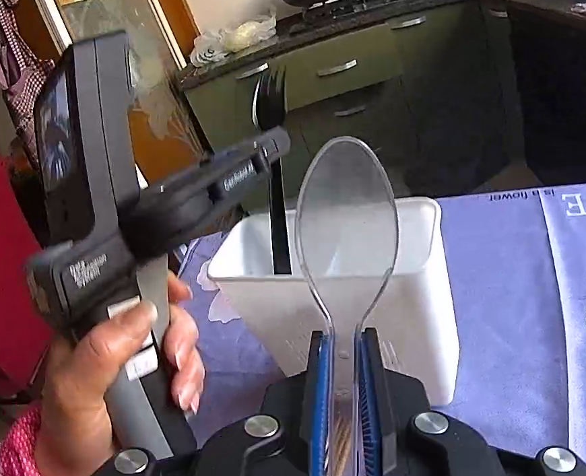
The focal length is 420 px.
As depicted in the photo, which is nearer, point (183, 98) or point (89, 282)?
point (89, 282)

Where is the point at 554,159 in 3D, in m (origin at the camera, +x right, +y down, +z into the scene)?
(0.869, -0.273, 1.180)

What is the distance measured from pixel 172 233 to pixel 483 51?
1.706m

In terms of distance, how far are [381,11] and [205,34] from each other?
2.719 feet

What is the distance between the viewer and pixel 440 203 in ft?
1.583

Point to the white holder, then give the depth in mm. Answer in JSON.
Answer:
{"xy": [428, 300], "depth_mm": 210}

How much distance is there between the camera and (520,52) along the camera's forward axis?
3.735 feet

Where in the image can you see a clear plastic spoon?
(347,219)

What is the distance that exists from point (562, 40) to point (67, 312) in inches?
46.45

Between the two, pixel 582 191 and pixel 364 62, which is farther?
pixel 364 62

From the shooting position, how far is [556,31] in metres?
0.838

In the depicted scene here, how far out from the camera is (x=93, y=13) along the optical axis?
1.162 meters

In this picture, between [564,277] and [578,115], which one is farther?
[578,115]

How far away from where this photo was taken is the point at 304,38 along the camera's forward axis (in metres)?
1.471

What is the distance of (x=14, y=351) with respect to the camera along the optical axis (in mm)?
1035

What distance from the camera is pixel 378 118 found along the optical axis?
1.678 meters

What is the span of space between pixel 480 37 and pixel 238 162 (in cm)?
165.4

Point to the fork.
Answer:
[277,179]

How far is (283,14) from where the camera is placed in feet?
6.236

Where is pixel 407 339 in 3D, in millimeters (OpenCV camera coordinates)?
(68, 61, 235)
